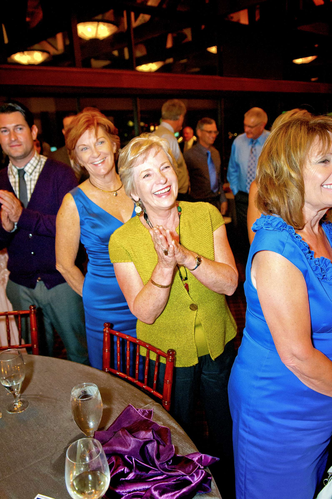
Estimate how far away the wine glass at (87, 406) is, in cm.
110.6
